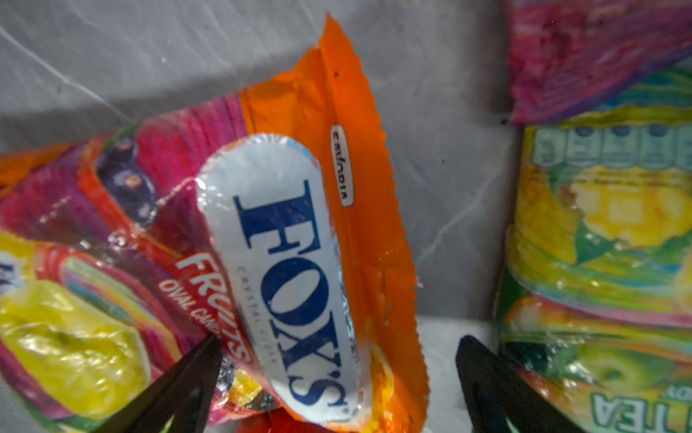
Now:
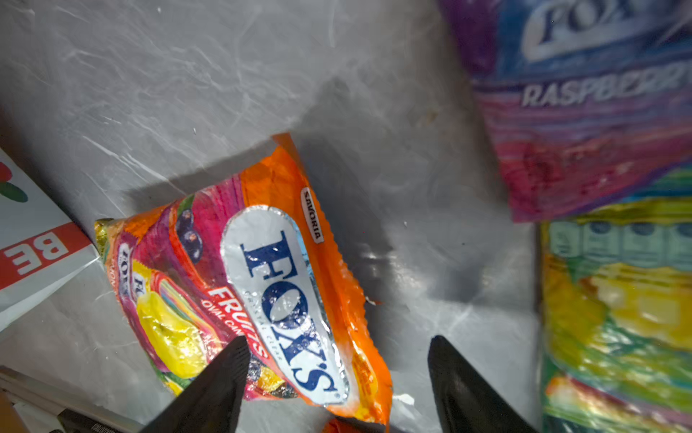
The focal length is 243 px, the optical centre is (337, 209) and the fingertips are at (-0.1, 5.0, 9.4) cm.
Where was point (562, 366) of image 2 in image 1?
[528, 285]
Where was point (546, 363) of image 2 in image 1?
[510, 288]
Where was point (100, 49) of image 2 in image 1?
out of view
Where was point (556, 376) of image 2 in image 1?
[520, 298]
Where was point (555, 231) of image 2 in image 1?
[540, 139]
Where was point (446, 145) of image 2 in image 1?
[442, 32]
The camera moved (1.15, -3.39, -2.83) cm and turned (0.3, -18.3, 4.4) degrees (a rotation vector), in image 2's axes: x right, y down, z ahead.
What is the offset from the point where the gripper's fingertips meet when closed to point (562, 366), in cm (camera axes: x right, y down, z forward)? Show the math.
Match in image 1: (528, 285)
Lens distortion: small
Corrected for the turn = (528, 285) rotated by (-0.3, 18.3, -4.4) degrees = (714, 294)
Parallax in x = 714 − 562 = 152 px
Pixels from centre = 714 − 337 = 377 px
Depth = (focal length × move right − pixels from centre × move ahead) / parallax = (243 × 1.15 − 377 × (-2.83)) / 152 = (279.45 − (-1066.91)) / 152 = 1346.36 / 152 = 8.9 cm
Right of the camera ≈ 8.2 cm
Down from the camera ≈ 5.4 cm
From the fingertips = (right, down, depth) − fingertips = (8.2, 5.4, 8.9) − (-0.1, 5.0, 9.4) = (8.3, 0.4, -0.5) cm
Between the fingers? no
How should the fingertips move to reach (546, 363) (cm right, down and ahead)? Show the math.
Match in image 1: (510, 288)
Lens distortion: small
Corrected for the turn = (510, 288) rotated by (-0.3, 18.3, -4.4) degrees = (678, 298)
Parallax in x = 678 − 546 = 132 px
Pixels from centre = 678 − 337 = 341 px
Depth = (focal length × move right − pixels from centre × move ahead) / parallax = (243 × 1.15 − 341 × (-2.83)) / 132 = (279.45 − (-965.03)) / 132 = 1244.48 / 132 = 9.4 cm
Right of the camera ≈ 8.1 cm
Down from the camera ≈ 5.6 cm
From the fingertips = (right, down, depth) − fingertips = (8.1, 5.6, 9.4) − (-0.1, 5.0, 9.4) = (8.2, 0.6, 0.0) cm
Between the fingers? no
